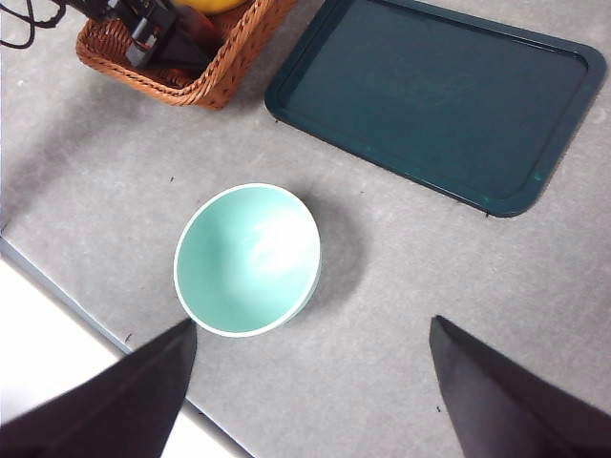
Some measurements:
distance from the green bowl at (249, 260) to the dark tray at (439, 95) is roughly 223 mm
The green bowl is roughly 126 mm across.
The dark tray is at a depth of 380 mm.
